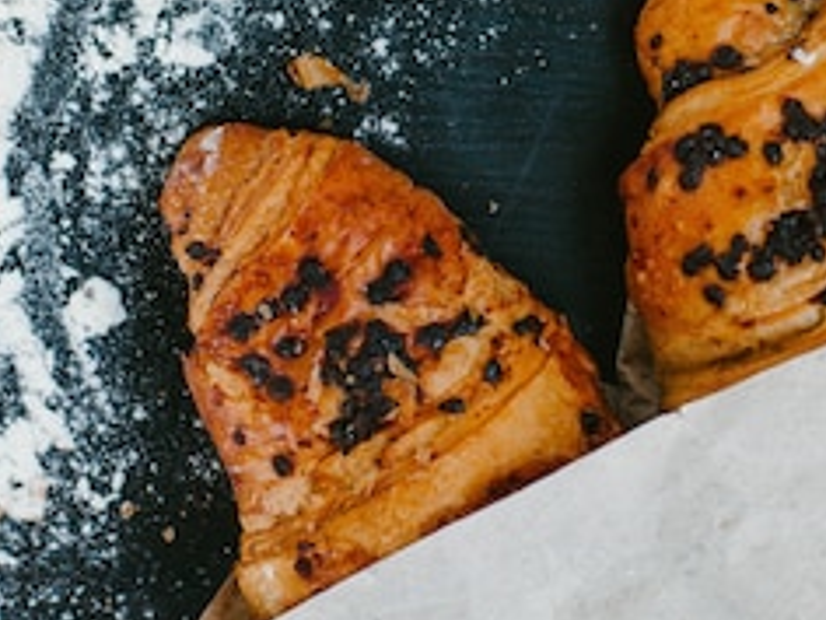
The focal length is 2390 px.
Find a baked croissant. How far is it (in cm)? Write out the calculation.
Position in the image: (358, 355)
Edges: (215, 127), (456, 516)
Size in pixels = √((456 - 215)² + (516 - 127)²) = 458 px
Physical size ≈ 8.5 cm
Distance from the camera = focal length · physical size / size in pixels = 2390 · 8.5 / 458 = 44.4 cm
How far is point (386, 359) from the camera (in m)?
0.442
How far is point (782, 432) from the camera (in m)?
0.426
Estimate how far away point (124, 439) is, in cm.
49.3
